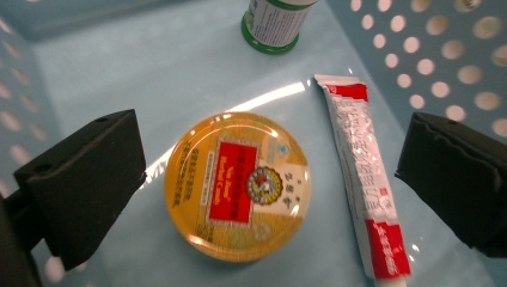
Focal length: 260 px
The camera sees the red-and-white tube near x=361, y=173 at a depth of 14.1cm.
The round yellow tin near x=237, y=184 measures 6.8cm across.
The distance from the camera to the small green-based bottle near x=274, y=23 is 14.7cm.
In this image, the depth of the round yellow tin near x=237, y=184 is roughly 12.2cm.
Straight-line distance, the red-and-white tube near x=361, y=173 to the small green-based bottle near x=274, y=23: 9.7cm.
